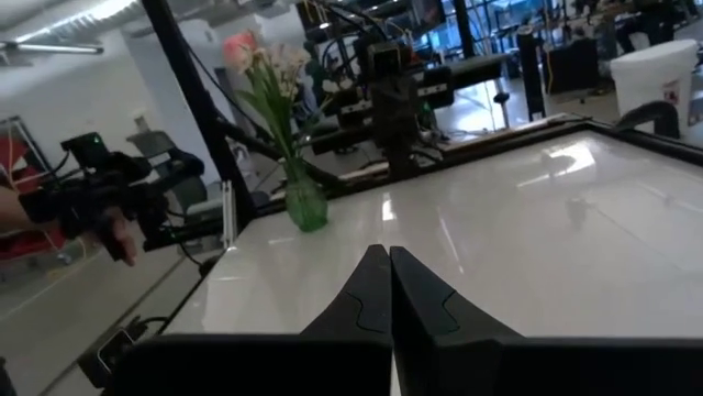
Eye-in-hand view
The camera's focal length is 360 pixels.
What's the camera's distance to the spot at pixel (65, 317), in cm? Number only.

274.9

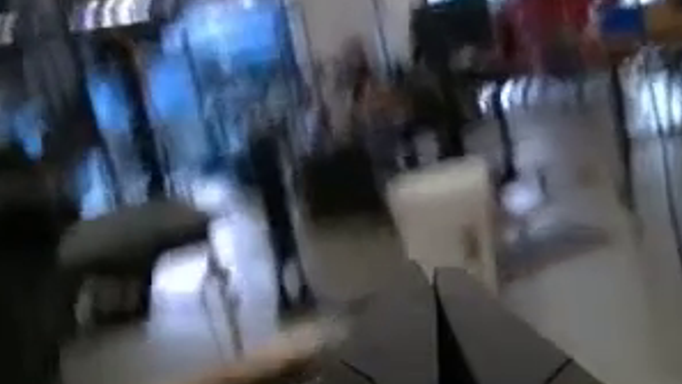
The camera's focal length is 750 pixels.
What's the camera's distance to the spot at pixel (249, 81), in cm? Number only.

470.3

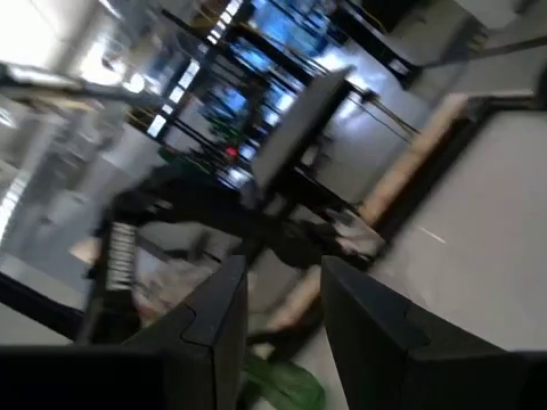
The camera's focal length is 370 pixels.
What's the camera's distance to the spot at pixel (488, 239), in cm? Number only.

49.0

